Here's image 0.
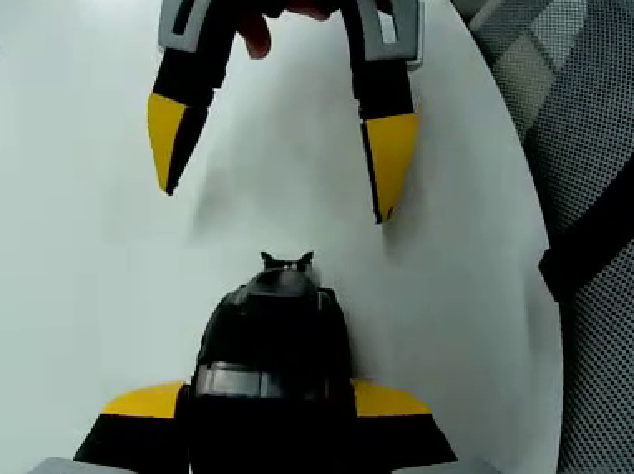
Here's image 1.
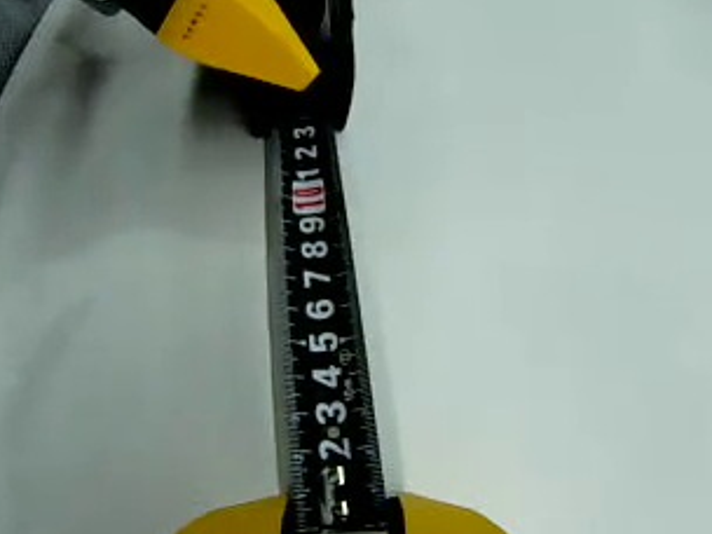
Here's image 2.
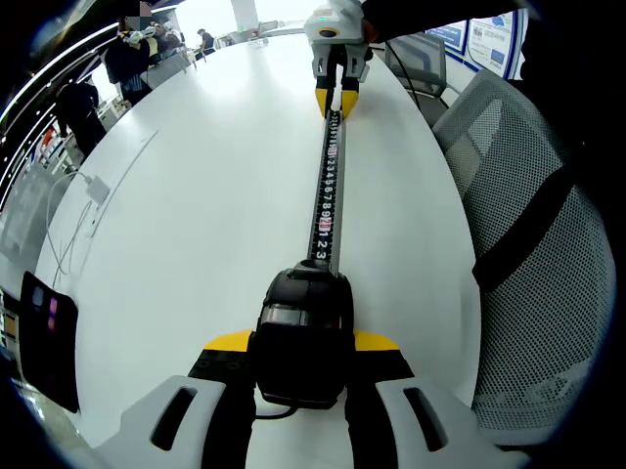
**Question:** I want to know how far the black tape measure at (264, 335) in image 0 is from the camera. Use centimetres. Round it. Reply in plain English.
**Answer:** Estimated at 9 cm.

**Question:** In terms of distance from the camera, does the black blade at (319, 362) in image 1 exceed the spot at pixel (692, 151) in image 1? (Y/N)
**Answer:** N

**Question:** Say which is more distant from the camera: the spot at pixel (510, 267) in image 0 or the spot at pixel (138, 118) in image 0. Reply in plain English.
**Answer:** Probably the spot at pixel (138, 118) in image 0.

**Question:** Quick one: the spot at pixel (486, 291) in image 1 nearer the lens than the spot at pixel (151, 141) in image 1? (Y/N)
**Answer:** Y

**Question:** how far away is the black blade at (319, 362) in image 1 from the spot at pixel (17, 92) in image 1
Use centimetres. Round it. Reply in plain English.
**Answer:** It comes to 22 cm.

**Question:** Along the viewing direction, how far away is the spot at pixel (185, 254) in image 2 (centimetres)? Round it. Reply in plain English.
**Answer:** The camera is 19 cm from the spot at pixel (185, 254) in image 2.

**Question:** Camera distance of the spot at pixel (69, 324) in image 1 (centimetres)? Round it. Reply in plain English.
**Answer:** It's about 15 cm away.

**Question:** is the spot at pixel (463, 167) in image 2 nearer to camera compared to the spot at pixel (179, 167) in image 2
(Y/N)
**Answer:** Y

